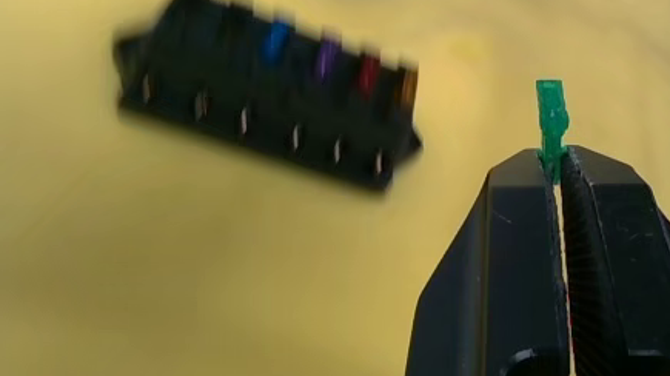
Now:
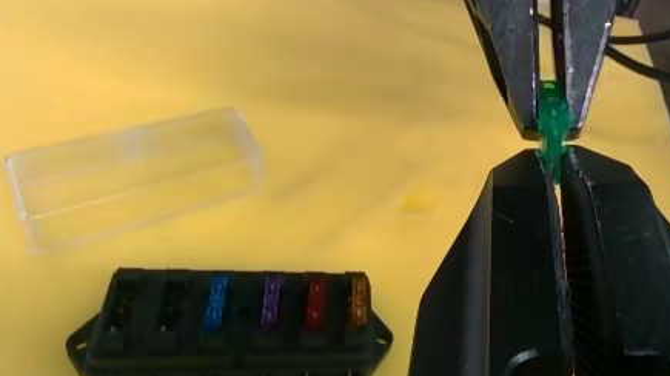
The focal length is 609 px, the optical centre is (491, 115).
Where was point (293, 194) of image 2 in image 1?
[350, 1]
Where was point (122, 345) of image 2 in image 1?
[178, 42]
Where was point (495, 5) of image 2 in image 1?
moved
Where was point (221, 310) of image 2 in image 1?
[278, 47]
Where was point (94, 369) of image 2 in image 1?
[143, 61]
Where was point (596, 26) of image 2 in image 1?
moved
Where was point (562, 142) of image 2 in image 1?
on the gripper
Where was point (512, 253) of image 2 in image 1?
on the gripper
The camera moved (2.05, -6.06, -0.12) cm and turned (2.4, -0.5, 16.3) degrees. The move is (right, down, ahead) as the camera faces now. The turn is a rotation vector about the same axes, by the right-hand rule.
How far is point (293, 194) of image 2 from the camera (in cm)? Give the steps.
Match in image 1: (350, 1)
Lens distortion: small
With the camera's turn undone = (350, 1) rotated by (-2.4, 0.5, -16.3) degrees = (334, 70)
Parallax in y = 70 - 194 = -124 px
Pixels from centre = 70 - 115 = -45 px
Depth = (focal length · move down - pixels from centre · move ahead) / parallax = (609 · (-6.06) - (-45) · (-0.12)) / (-124) = (-3690.54 - 5.4) / (-124) = -3695.94 / (-124) = 29.8 cm
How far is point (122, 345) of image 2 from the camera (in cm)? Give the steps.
Match in image 1: (178, 42)
Lens distortion: too large to triangulate
Depth ≈ 19.7 cm
